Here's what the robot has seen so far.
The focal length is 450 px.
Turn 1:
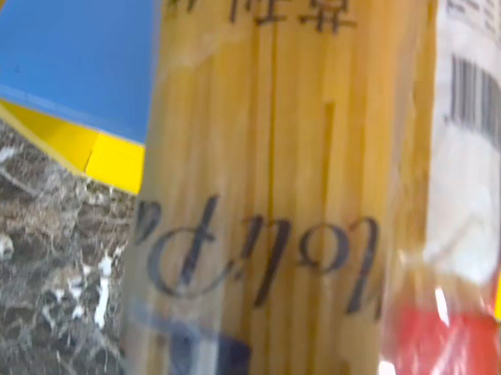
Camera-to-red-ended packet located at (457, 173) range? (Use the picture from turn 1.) 0.121 m
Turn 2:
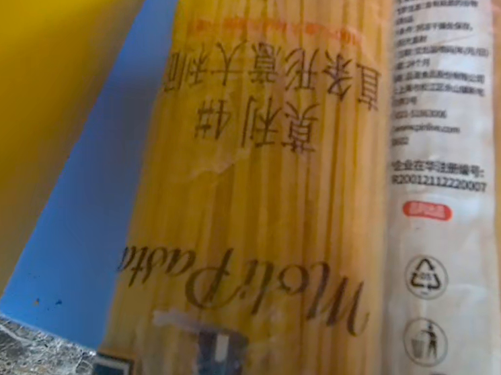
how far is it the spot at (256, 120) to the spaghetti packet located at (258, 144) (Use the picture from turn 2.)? 0.007 m
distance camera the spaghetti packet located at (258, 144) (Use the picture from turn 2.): 0.117 m
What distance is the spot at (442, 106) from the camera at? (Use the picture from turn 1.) 0.122 m
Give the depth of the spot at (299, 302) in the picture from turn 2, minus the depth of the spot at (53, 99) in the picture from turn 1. -0.051 m
